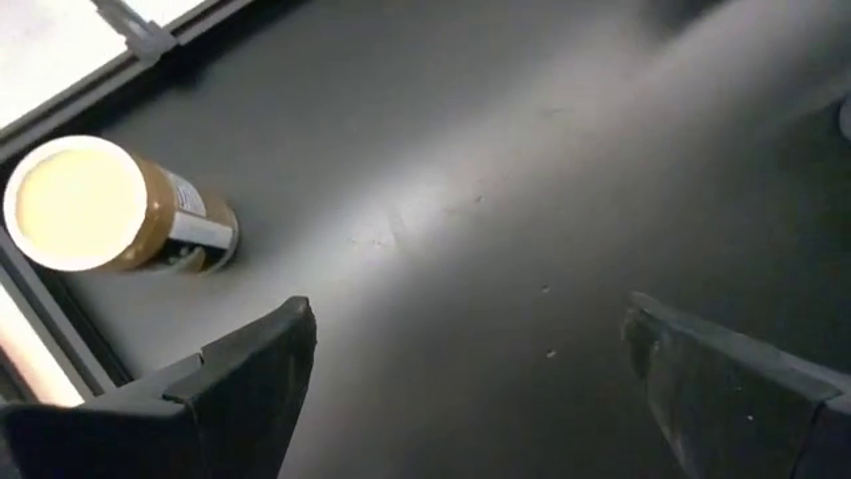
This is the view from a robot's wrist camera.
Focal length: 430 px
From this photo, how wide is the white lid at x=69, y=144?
6 cm
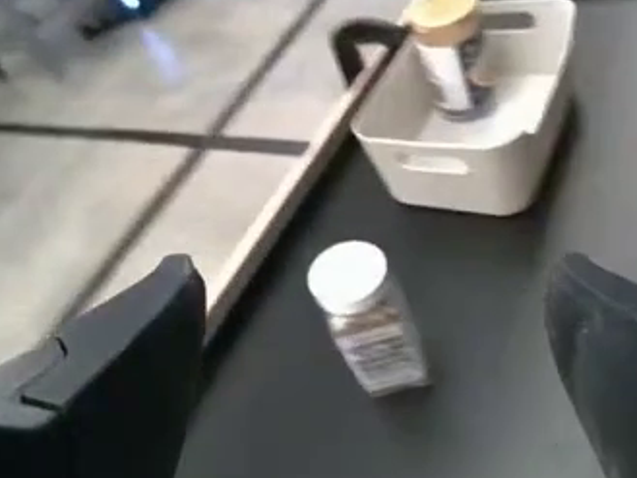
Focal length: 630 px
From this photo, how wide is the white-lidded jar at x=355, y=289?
5 cm
